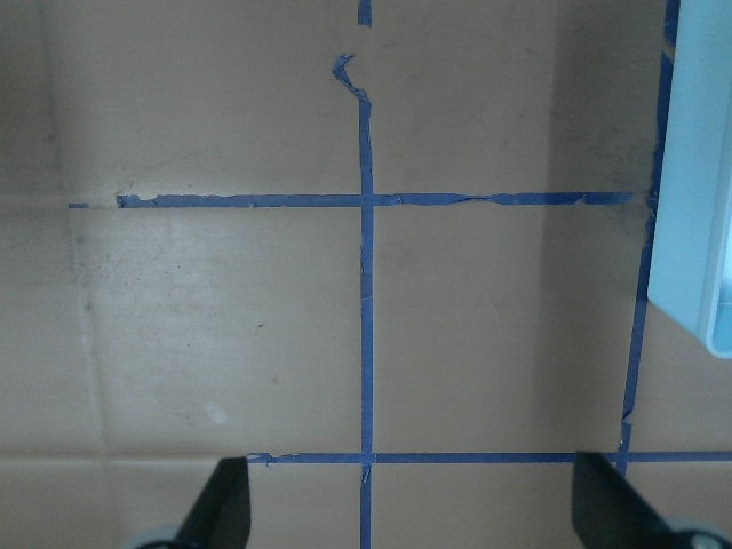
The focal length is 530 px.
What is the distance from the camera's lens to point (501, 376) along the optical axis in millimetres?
476

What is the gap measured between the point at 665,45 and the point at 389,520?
1.576ft

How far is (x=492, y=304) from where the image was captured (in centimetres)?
46.1

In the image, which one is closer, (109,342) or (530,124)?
(530,124)

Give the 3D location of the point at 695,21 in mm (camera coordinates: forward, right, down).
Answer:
(387, 238, -185)

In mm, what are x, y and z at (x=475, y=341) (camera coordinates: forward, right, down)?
(469, 91, 63)

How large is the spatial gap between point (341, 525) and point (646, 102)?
0.466m

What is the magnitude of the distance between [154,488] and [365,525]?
0.205 meters

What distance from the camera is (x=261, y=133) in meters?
0.430

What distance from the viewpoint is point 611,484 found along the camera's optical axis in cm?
12.5

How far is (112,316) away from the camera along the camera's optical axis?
1.527 ft

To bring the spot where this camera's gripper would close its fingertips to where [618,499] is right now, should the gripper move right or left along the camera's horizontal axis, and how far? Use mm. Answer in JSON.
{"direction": "right", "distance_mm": 45}

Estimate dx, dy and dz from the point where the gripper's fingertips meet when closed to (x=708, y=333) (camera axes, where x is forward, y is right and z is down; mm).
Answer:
(207, 223, -17)

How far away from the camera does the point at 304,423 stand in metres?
0.488

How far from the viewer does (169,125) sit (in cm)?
42.8

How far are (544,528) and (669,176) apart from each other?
346 mm

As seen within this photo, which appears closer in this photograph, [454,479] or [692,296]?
[692,296]

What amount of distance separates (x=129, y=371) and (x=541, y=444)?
0.383m

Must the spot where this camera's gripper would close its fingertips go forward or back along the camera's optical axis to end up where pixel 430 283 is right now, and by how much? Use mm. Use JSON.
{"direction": "forward", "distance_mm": 298}

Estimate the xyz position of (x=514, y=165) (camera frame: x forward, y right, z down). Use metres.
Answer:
(0.434, 0.116, -0.087)

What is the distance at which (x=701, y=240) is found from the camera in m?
0.375

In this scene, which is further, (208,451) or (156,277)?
(208,451)

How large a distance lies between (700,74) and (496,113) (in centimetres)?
14.6

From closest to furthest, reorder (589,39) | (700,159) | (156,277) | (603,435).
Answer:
(700,159)
(589,39)
(156,277)
(603,435)

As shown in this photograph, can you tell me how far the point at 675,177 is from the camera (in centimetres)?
41.3

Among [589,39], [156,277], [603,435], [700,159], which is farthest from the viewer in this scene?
[603,435]

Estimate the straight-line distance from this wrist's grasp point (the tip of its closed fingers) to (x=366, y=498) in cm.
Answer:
38.0
